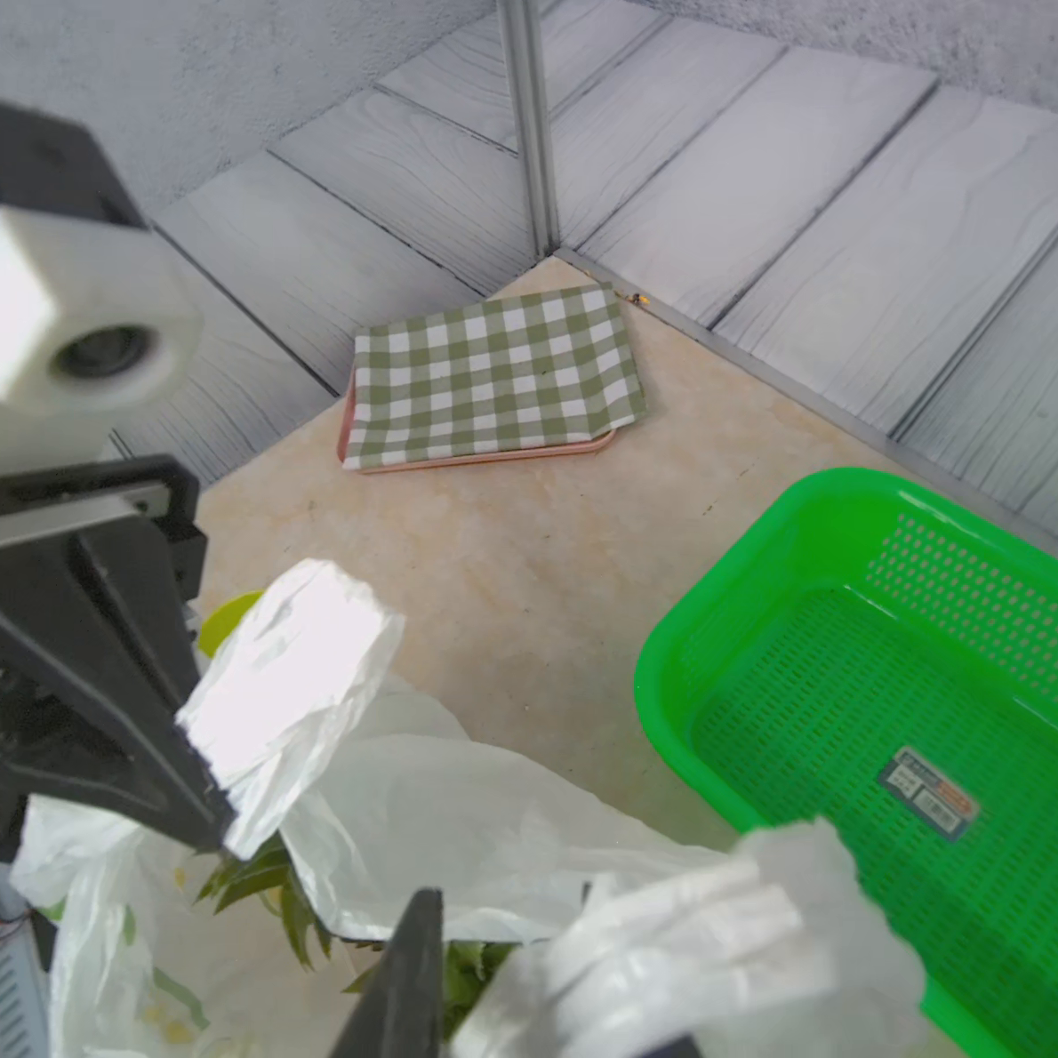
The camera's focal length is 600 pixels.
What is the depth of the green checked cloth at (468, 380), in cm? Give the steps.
Physical span ≈ 31.0 cm
Edges: (356, 398), (632, 356)
Span in pixels = √((632 − 356)² + (398 − 356)²) = 279 px
Distance = focal length × physical span / span in pixels = 600 × 31.0 / 279 = 66.7 cm
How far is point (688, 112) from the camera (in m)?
0.556
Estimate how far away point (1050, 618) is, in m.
0.383
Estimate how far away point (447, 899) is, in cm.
17.1
